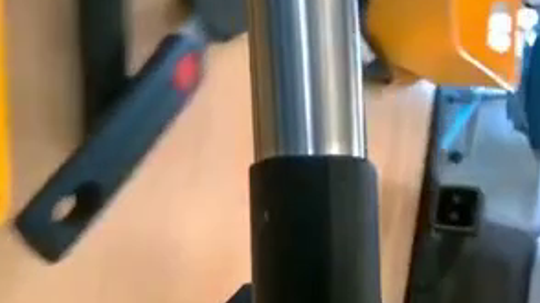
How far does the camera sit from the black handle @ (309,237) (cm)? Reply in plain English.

From the viewpoint of this photo, the black handle @ (309,237) is 8.1 cm away.

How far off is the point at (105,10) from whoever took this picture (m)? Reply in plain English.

The distance between the lens and the point at (105,10) is 0.251 m.

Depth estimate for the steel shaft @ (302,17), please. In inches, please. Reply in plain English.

The steel shaft @ (302,17) is at a depth of 3.6 in.

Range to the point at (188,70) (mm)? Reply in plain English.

The point at (188,70) sits 258 mm from the camera.

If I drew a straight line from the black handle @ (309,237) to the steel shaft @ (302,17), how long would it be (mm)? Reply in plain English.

The straight-line distance between the black handle @ (309,237) and the steel shaft @ (302,17) is 33 mm.

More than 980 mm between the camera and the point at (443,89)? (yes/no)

no

